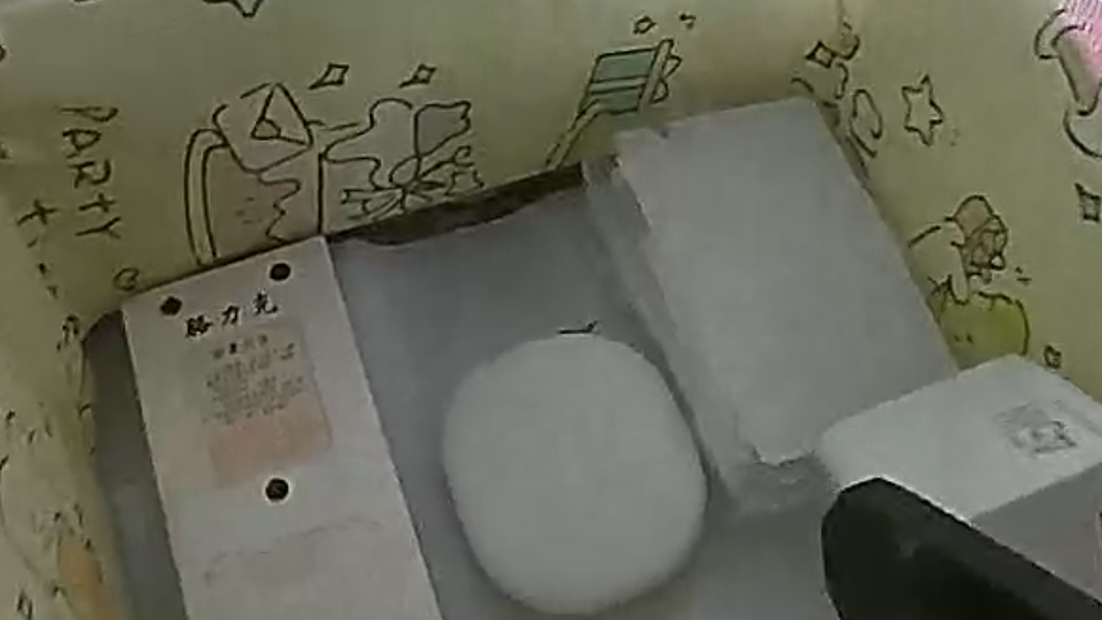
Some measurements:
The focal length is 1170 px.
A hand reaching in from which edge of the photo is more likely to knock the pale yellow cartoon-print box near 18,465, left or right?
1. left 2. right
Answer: 1
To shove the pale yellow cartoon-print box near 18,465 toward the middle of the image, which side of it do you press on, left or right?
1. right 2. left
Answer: 2
